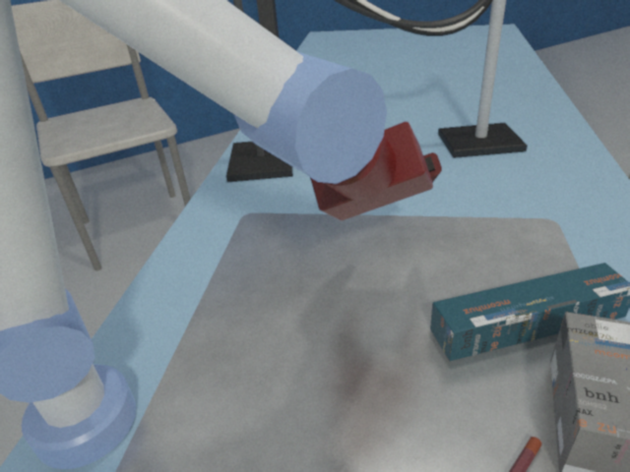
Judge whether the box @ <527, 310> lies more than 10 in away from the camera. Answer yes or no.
Yes
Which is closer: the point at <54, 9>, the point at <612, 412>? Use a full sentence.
The point at <54, 9> and the point at <612, 412> differ in depth, and the closer of them is the point at <612, 412>.
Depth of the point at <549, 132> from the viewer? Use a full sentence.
The camera is separated from the point at <549, 132> by 33.9 in.
